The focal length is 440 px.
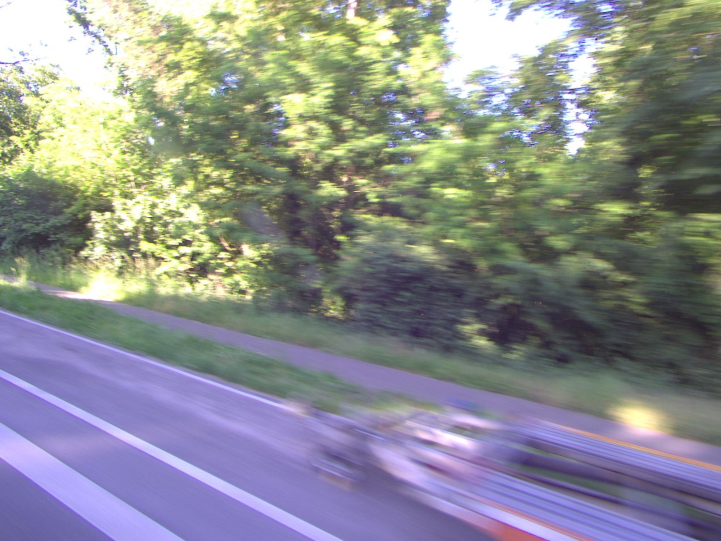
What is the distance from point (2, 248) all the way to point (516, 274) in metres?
23.3

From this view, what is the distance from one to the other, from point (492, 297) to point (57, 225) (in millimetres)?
18227

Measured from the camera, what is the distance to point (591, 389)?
759 cm

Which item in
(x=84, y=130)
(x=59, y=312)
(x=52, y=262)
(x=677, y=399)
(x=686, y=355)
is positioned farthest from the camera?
(x=52, y=262)

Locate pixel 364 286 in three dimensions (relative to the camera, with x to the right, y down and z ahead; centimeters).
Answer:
(9, 38, 1059)

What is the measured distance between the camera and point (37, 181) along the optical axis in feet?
63.4

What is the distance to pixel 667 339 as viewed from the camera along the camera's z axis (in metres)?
9.68

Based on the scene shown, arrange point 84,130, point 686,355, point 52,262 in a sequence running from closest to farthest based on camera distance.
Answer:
point 686,355
point 84,130
point 52,262

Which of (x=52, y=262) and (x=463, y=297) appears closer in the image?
(x=463, y=297)

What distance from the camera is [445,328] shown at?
33.0 ft

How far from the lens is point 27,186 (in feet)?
66.0

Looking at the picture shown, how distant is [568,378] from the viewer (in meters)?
8.43

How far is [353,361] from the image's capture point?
9234mm

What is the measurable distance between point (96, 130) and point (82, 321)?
12166mm

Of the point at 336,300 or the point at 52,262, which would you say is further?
the point at 52,262

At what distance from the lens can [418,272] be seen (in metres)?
9.79

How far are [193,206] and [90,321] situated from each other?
8.39 meters

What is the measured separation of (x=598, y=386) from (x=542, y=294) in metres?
2.53

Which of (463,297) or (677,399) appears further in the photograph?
(463,297)

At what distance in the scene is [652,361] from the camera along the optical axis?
9.50 m

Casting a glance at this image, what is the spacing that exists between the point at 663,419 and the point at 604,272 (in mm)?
3512

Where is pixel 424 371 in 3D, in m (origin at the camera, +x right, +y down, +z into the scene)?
(1.28, 1.93, 8.79)

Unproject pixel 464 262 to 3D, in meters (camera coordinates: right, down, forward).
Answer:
(2.92, -0.21, 12.47)
